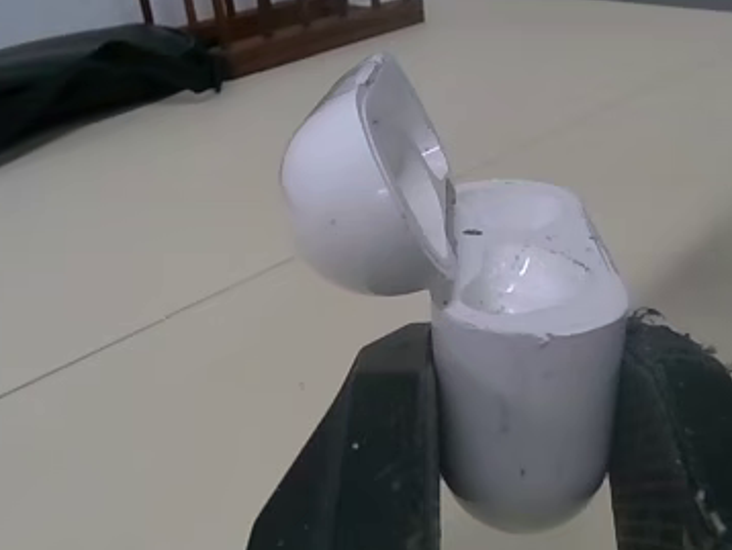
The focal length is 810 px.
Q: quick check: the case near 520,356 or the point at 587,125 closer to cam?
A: The case near 520,356.
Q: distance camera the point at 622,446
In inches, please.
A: 3.1 inches.
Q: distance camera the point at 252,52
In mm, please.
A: 611 millimeters.
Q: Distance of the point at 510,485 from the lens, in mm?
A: 82 millimeters.
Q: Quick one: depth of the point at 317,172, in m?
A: 0.078 meters.
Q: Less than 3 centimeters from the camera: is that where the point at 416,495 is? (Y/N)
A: N.
